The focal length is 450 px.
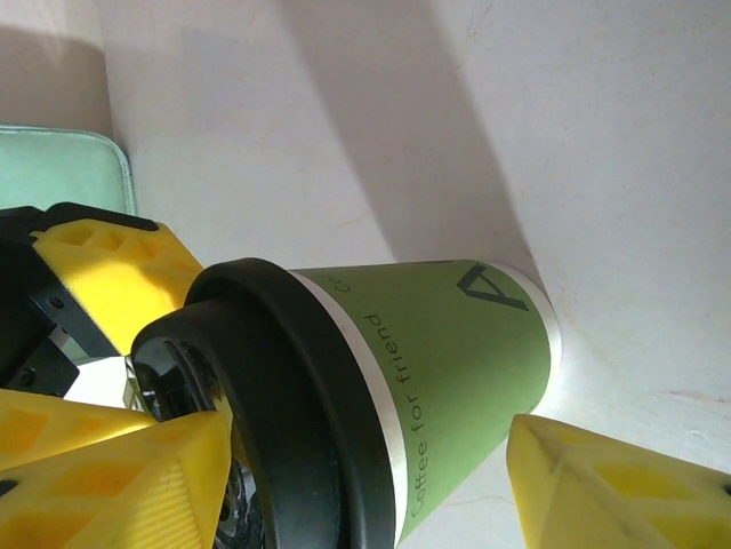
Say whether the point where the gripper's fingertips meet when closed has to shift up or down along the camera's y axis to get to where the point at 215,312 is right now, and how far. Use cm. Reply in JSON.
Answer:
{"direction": "up", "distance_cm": 2.5}

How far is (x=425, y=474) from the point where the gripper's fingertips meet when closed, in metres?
0.015

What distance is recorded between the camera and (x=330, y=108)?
0.239 m

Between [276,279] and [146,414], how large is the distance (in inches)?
2.07

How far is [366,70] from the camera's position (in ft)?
0.705

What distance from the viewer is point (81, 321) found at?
0.558ft

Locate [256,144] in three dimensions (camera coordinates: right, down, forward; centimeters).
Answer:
(-7.2, -8.7, 30.2)

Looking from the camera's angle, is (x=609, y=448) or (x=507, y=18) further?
(x=507, y=18)

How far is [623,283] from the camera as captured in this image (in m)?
0.143

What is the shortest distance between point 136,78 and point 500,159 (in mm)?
446

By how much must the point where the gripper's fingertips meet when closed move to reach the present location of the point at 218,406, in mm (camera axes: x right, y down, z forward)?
(-32, -5, 2)

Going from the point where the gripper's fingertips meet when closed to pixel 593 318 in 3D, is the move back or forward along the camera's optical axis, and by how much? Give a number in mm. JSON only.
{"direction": "forward", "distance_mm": 58}

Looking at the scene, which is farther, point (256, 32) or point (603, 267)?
point (256, 32)

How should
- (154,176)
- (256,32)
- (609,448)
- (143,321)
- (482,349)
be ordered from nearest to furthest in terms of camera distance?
(609,448), (482,349), (143,321), (256,32), (154,176)

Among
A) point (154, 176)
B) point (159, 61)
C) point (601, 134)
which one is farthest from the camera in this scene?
point (154, 176)

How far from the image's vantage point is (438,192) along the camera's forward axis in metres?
0.194

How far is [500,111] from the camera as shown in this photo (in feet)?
0.544

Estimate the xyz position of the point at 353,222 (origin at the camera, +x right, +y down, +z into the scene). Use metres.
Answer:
(-0.005, -0.028, 0.239)

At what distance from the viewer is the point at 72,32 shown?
1.903 ft

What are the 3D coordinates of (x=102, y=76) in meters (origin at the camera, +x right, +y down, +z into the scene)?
(-0.358, -0.272, 0.609)

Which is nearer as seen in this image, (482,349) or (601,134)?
(482,349)

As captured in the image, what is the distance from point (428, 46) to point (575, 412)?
6.10 inches

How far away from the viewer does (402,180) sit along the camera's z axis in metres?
0.208

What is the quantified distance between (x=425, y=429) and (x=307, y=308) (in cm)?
3.6

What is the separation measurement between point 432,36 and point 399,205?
0.072 metres

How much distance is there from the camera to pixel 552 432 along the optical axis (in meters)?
0.080

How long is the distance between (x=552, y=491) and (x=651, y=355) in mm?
90
